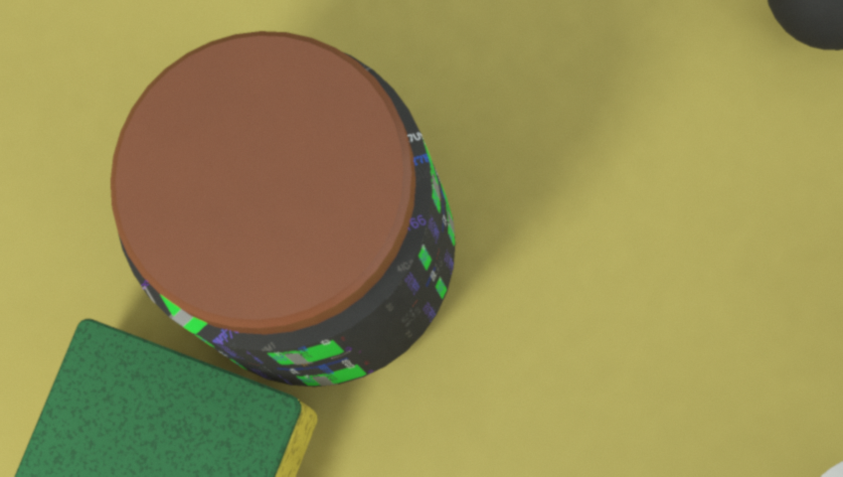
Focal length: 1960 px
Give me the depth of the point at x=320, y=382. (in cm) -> 60.9 centimeters
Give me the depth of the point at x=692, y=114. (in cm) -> 62.9 centimeters
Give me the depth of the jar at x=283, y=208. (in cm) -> 52.7 centimeters
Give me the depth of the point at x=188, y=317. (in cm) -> 54.1 centimeters
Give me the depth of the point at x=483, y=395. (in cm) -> 61.8 centimeters
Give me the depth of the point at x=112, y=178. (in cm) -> 53.5 centimeters
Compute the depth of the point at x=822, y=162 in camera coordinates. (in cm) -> 62.2 centimeters
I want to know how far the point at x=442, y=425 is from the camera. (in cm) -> 61.8 centimeters
